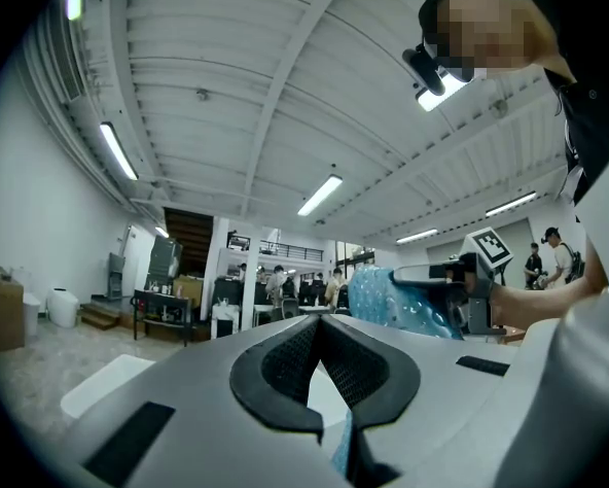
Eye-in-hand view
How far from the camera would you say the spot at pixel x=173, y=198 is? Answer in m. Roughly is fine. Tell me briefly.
2.8 metres.
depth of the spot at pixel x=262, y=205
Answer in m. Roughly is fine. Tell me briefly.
It's about 3.2 metres away.
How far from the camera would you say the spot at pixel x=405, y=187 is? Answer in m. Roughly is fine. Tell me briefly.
About 2.3 metres.
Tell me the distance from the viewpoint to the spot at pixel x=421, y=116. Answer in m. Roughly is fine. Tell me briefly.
Estimated at 1.1 metres.
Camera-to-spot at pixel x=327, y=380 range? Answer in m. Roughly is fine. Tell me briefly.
Roughly 0.9 metres from the viewpoint.
